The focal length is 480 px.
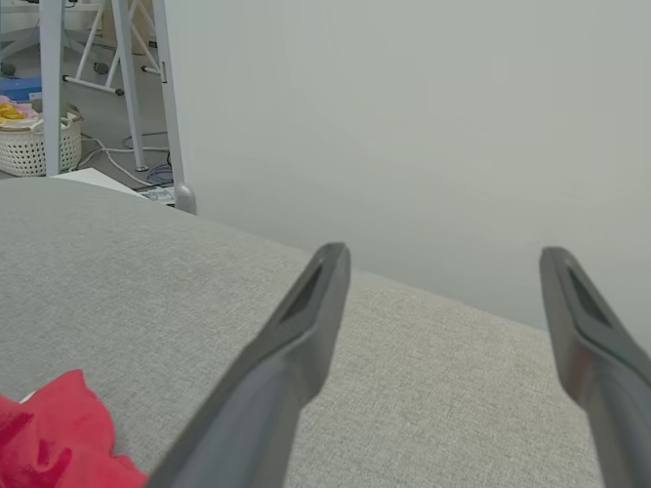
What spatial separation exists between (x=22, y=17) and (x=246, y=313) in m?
3.63

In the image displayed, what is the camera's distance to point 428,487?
0.887ft

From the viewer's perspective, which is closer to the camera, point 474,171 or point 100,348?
point 100,348

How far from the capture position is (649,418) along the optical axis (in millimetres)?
63

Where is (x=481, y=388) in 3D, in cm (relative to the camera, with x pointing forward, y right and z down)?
(33.8, 11.1, 10.5)

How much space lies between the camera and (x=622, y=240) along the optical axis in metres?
0.51

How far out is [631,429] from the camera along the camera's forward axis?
63mm

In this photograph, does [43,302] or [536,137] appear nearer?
[43,302]

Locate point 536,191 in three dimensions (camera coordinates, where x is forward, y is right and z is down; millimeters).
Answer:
(552, 256, -63)

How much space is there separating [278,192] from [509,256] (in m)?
0.39

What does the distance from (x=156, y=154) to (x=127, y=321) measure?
1486 mm

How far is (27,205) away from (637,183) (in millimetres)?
673

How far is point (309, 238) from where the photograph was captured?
0.81 meters

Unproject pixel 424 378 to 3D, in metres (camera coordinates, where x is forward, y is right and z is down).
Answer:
(0.346, 0.071, 0.097)

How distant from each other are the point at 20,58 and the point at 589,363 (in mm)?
3472

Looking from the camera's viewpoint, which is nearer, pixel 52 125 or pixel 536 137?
pixel 536 137

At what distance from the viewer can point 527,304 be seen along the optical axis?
2.036ft

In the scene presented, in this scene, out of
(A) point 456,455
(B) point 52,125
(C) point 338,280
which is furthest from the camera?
(B) point 52,125

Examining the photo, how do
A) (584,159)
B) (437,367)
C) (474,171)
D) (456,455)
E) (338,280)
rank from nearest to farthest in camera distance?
(338,280) < (456,455) < (437,367) < (584,159) < (474,171)

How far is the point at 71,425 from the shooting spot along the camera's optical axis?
0.29 m

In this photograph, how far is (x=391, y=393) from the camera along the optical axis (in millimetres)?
332

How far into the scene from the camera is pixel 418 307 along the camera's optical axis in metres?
0.43

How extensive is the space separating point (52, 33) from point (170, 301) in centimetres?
108.2
